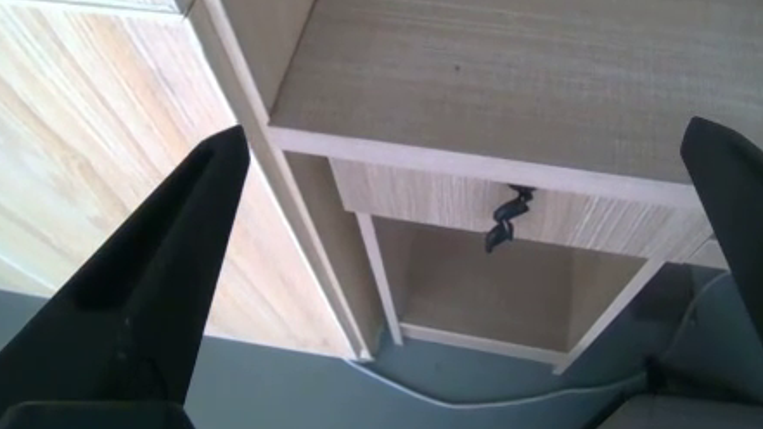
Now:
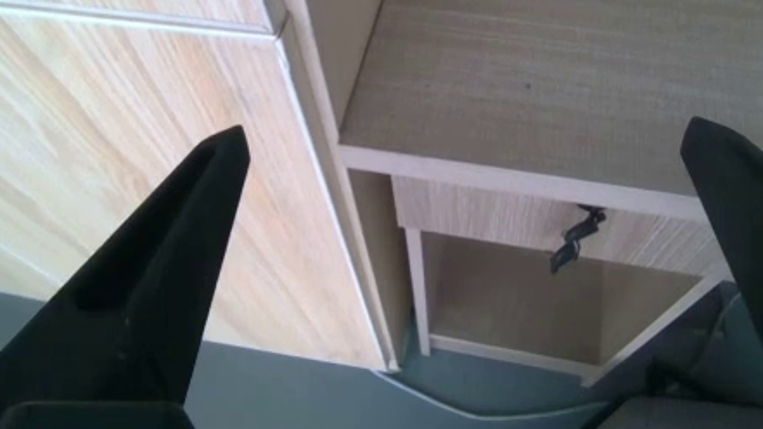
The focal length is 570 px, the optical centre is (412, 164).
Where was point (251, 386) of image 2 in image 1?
[226, 376]
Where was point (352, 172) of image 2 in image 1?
[289, 154]
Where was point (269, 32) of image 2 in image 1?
[175, 10]
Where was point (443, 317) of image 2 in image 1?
[414, 307]
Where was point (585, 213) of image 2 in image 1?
[515, 193]
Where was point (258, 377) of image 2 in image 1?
[233, 368]
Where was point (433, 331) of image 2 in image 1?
[403, 320]
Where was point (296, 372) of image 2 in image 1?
[270, 362]
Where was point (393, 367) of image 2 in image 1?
[365, 356]
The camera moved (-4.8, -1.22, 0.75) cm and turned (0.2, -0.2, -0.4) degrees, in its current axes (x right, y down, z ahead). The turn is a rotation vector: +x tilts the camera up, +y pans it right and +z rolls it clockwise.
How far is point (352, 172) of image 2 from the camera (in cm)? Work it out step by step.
In image 1: (289, 154)
Lens distortion: small
Without the rotation = (289, 154) rotated by (-0.2, 0.2, 0.4) degrees = (291, 155)
Parallax in x = 291 - 352 = -61 px
Pixels from centre = 291 - 412 = -121 px
Depth = (focal length × move right - pixels from centre × move ahead) / parallax = (570 × (-4.8) - (-121) × 0.75) / (-61) = (-2736 - (-90.75)) / (-61) = -2645.25 / (-61) = 43.4 cm
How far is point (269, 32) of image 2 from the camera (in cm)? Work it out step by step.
In image 1: (175, 10)
Lens distortion: small
Without the rotation = (175, 10) rotated by (-0.2, 0.2, 0.4) degrees = (179, 11)
Parallax in x = 179 - 269 = -90 px
Pixels from centre = 179 - 412 = -233 px
Depth = (focal length × move right - pixels from centre × move ahead) / parallax = (570 × (-4.8) - (-233) × 0.75) / (-90) = (-2736 - (-174.75)) / (-90) = -2561.25 / (-90) = 28.5 cm
